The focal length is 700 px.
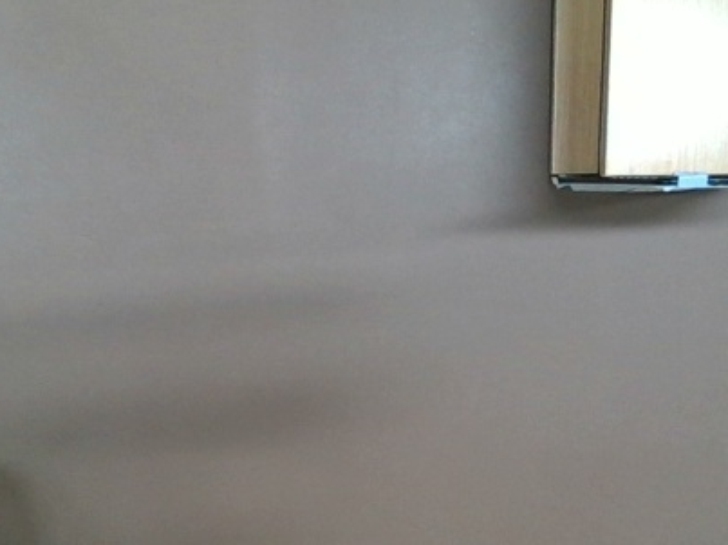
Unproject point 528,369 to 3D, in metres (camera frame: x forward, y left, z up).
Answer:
(0.642, -0.152, -0.090)

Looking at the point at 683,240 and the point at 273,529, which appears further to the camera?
the point at 273,529

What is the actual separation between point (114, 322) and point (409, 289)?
0.903ft

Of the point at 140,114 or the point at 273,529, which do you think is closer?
the point at 140,114

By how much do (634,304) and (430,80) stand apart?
10.71 inches

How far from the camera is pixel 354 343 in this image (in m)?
0.643

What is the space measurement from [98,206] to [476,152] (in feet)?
1.123

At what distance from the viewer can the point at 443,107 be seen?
2.022 ft

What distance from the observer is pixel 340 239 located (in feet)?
2.072

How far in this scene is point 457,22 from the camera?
608mm

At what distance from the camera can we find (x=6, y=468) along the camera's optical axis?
2.179ft

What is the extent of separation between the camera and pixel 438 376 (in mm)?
645

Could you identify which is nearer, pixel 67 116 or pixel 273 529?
pixel 67 116

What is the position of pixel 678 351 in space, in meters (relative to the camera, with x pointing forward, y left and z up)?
(0.637, -0.289, -0.073)

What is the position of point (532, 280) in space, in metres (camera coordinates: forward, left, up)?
(0.633, -0.152, -0.008)

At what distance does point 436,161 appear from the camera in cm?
62.2

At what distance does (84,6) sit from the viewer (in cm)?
61.3

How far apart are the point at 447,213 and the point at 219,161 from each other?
0.682 ft

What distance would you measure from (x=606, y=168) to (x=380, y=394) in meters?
0.298

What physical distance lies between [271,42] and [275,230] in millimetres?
162

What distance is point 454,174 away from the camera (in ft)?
2.044
